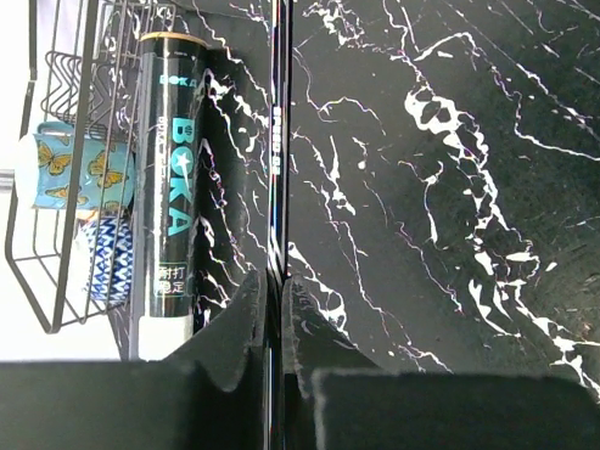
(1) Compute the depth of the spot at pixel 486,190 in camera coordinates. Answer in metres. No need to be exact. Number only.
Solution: 0.28
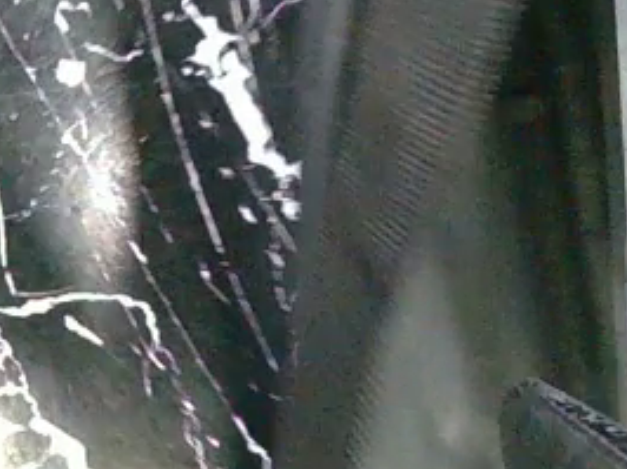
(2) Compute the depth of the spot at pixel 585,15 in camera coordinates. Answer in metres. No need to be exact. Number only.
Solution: 0.26
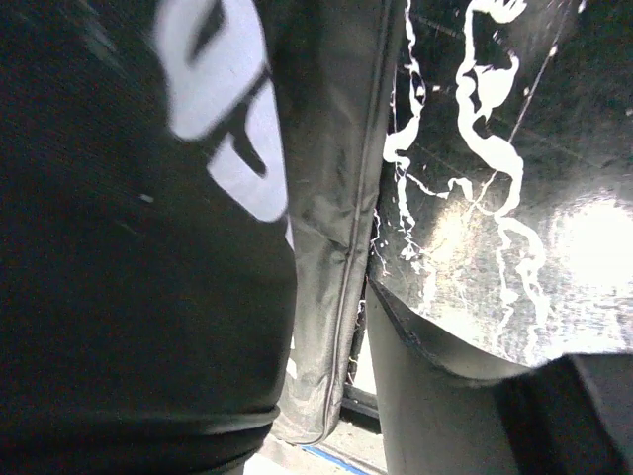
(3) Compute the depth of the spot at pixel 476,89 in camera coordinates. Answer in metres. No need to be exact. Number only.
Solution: 0.16
